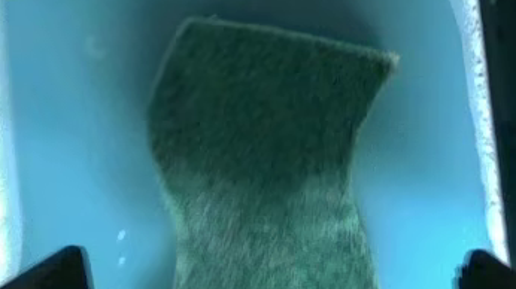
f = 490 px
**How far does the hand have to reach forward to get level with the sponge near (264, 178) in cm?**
about 6.9 centimetres

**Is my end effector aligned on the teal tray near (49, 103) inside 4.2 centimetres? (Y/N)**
N

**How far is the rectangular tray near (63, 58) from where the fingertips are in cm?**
about 11.9 centimetres

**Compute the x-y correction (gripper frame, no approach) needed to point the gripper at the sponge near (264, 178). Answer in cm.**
0.3 centimetres left; 2.5 centimetres down

